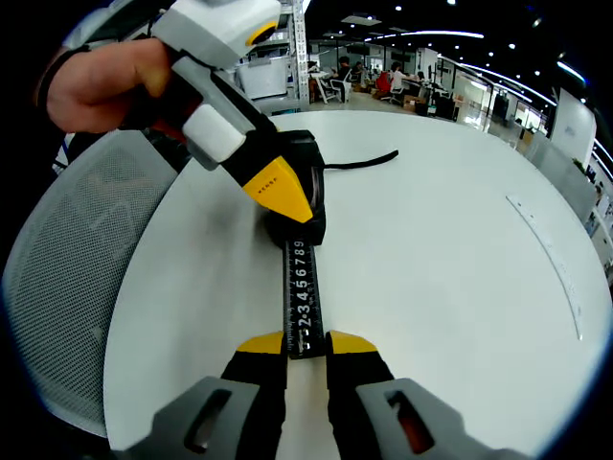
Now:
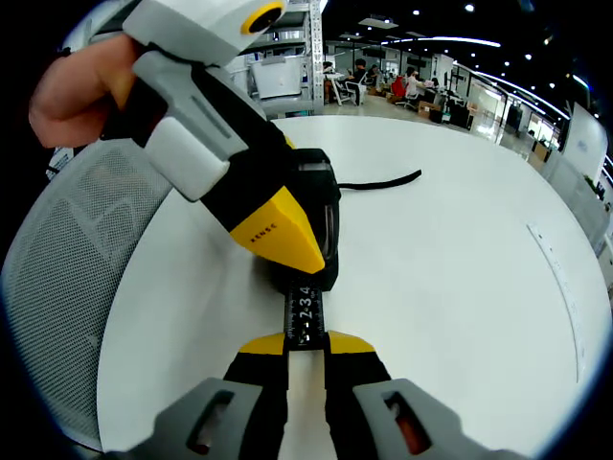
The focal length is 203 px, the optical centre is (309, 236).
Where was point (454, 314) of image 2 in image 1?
[437, 265]
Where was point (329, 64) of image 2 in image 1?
[314, 63]
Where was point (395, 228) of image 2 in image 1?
[377, 198]
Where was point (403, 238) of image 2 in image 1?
[385, 205]
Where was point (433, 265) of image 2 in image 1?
[413, 226]
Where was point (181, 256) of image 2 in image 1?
[188, 234]
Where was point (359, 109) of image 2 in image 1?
[345, 106]
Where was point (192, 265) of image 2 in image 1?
[200, 240]
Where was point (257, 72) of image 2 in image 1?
[244, 74]
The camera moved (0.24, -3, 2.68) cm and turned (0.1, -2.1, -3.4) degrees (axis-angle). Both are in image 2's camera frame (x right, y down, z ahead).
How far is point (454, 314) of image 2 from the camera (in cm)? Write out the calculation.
In image 1: (437, 265)
Lens distortion: too large to triangulate
Depth by eye: about 12.3 cm
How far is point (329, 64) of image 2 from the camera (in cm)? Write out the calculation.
In image 1: (314, 63)
Lens distortion: too large to triangulate
Depth by eye: about 310.3 cm
